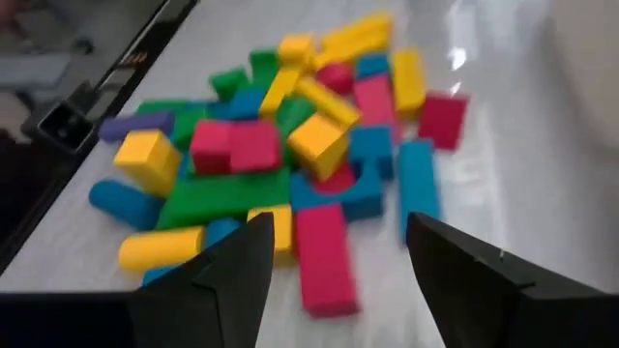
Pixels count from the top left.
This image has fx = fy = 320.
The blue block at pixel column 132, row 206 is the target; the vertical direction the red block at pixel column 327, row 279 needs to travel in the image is up.
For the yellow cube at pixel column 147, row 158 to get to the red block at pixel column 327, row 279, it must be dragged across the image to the right.
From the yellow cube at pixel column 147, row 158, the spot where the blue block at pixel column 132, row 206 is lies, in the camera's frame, 22 mm left, 37 mm down and 19 mm forward.
